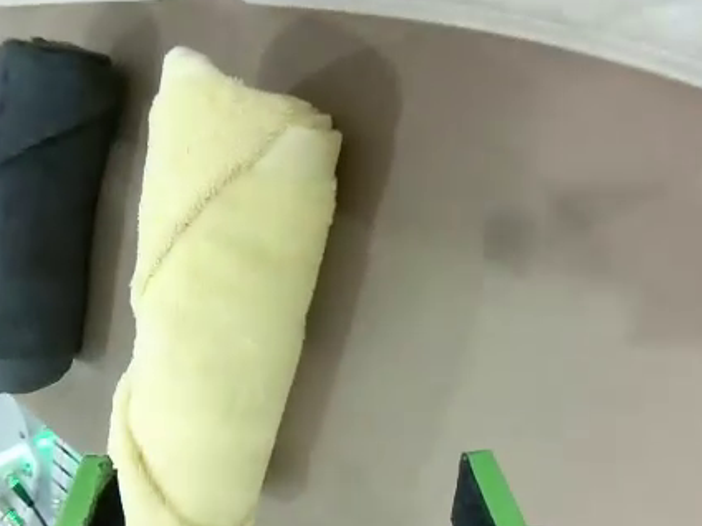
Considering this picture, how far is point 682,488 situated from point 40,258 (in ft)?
1.10

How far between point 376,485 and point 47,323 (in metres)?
0.21

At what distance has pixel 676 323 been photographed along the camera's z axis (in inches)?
7.82

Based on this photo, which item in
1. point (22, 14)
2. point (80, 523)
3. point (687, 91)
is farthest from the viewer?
point (22, 14)

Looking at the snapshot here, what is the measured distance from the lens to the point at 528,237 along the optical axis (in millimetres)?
225

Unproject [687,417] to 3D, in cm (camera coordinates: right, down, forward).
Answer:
(12.8, 5.5, 19.6)

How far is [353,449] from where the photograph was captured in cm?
27.1

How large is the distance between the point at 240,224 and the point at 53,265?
16.3cm

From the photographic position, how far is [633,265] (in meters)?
0.21

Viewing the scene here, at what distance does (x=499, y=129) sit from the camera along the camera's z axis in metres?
0.23

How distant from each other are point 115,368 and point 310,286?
0.572ft

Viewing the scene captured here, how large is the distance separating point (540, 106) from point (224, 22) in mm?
168

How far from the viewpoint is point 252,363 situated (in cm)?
23.7

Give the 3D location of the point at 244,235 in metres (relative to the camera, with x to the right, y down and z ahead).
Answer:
(-0.039, -0.010, 0.219)

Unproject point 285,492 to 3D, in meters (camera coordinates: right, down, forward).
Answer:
(-0.033, 0.118, 0.293)

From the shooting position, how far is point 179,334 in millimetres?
227

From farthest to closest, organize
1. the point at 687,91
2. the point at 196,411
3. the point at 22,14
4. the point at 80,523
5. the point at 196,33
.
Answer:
the point at 22,14, the point at 196,33, the point at 196,411, the point at 687,91, the point at 80,523

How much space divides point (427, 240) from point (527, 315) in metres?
0.05

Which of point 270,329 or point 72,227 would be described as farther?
point 72,227

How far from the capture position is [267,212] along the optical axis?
21.9cm

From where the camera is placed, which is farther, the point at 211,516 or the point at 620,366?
the point at 211,516

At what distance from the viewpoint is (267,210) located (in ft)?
0.72

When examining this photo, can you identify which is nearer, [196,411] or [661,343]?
[661,343]
